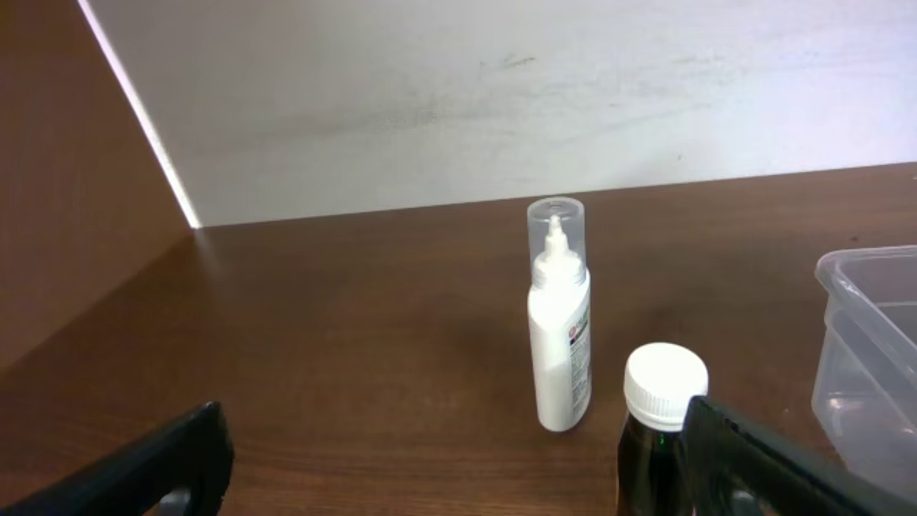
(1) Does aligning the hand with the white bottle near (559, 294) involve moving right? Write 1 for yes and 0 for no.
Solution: 1
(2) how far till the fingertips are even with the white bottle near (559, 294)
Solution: 14.2 centimeters
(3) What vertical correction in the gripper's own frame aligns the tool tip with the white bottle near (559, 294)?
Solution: 5.3 centimeters down
